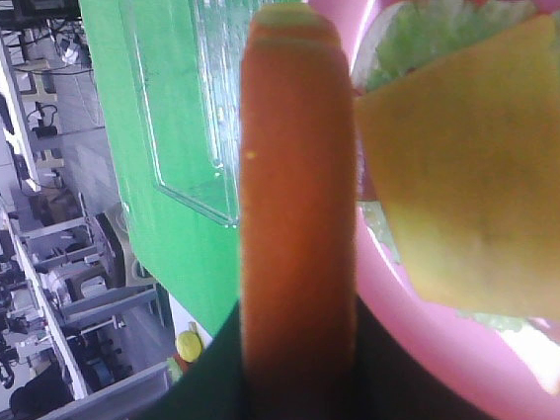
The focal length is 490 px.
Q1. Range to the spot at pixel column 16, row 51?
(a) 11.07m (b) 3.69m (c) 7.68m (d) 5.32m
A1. (b)

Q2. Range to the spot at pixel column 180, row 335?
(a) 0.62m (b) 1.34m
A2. (b)

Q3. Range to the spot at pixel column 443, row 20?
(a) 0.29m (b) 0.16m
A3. (b)

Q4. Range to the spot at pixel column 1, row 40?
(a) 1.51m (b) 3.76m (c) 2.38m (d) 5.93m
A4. (a)

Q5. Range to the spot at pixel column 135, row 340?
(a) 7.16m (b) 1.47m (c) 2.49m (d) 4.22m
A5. (d)

